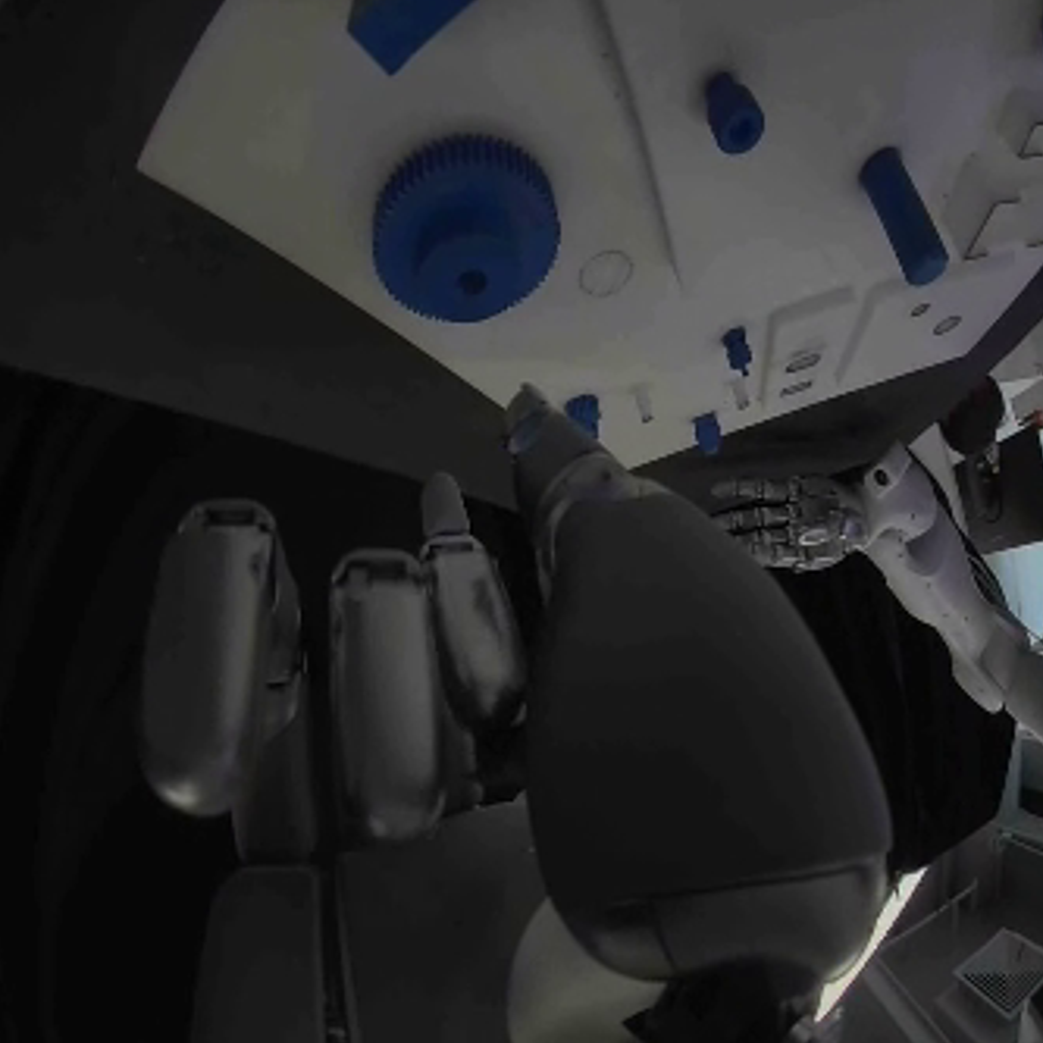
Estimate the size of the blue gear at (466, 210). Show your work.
Actual size ≈ 5.0 cm
Edge pixels: (466, 136), (466, 321)
Apparent size = 321 − 136 = 185 px
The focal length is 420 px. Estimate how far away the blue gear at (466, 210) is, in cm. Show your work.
Depth = focal length × actual size / apparent size = 420 × 5.0 / 185 = 11.4 cm
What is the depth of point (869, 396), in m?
0.335
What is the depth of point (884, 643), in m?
1.078
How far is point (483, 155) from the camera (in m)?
0.093
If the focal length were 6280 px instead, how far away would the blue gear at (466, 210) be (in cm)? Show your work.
Depth = focal length × actual size / apparent size = 6280 × 5.0 / 185 = 169.7 cm
